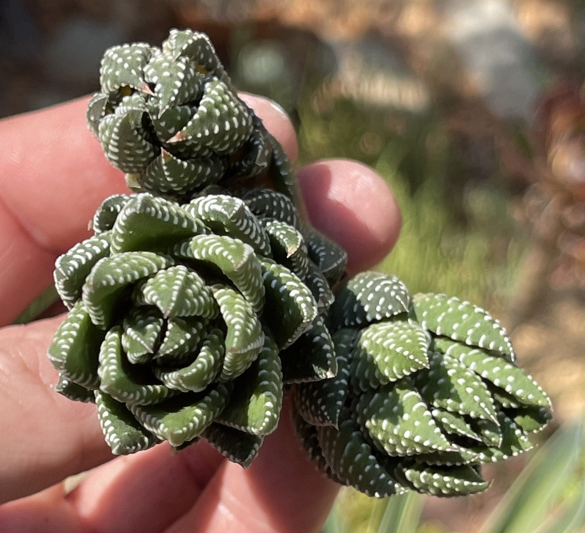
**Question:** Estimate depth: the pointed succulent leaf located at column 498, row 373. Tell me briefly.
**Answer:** Somewhere near 4.6 inches.

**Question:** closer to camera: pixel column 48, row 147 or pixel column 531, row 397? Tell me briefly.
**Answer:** Going with pixel column 531, row 397.

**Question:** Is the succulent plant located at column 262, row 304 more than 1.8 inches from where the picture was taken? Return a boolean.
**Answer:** True

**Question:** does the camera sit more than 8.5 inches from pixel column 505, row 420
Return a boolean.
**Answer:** False

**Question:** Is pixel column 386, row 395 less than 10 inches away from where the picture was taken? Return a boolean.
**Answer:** True

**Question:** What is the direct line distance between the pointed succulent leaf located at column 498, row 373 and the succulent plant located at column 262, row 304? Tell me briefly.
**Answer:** They're about 1.4 inches apart.

